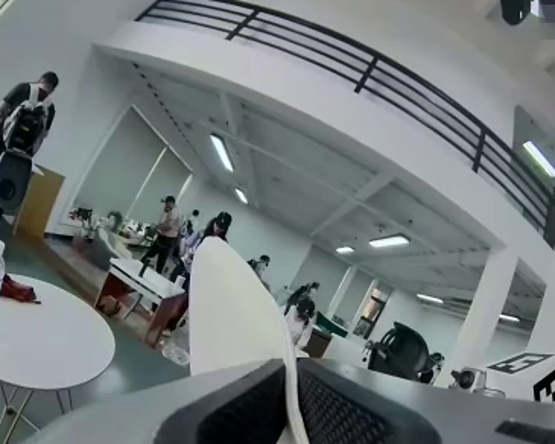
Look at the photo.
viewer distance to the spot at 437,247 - 11.0 feet
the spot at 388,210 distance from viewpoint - 10.6 feet
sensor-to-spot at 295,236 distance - 16.8 feet
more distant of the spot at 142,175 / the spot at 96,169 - the spot at 142,175
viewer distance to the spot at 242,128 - 10.2 feet
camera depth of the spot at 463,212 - 5.9 feet
